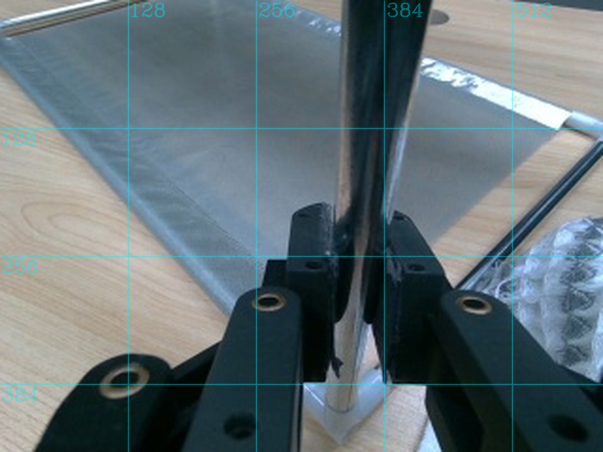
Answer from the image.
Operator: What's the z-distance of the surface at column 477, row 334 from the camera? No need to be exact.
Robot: Approximately 6 cm.
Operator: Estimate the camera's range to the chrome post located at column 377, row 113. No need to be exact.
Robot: Approximately 6 cm.
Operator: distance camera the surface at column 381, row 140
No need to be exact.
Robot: Approximately 6 cm.
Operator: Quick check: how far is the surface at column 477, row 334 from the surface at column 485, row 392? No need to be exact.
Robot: Approximately 1 cm.
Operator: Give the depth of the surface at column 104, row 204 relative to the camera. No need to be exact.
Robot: Approximately 24 cm.
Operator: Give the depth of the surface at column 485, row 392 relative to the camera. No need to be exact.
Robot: Approximately 5 cm.
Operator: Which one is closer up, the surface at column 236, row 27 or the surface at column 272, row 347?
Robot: The surface at column 272, row 347.
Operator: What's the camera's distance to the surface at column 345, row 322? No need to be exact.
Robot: Approximately 9 cm.
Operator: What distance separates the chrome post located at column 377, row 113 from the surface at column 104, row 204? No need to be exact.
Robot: Approximately 22 cm.
